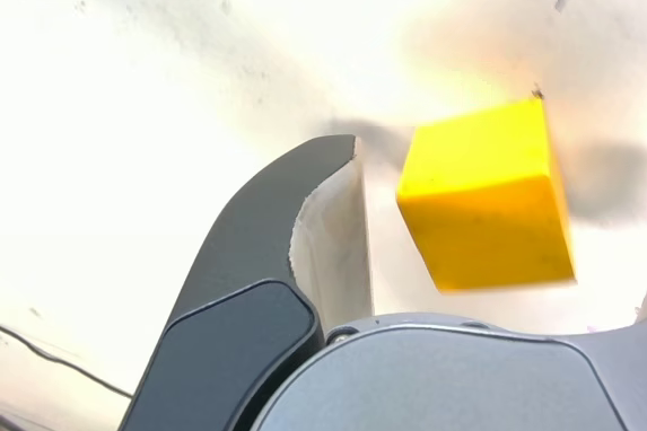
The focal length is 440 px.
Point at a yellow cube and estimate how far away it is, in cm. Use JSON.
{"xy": [480, 194], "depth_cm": 11.3}
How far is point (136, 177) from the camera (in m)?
0.212
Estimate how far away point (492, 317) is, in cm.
20.1
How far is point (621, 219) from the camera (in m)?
0.153
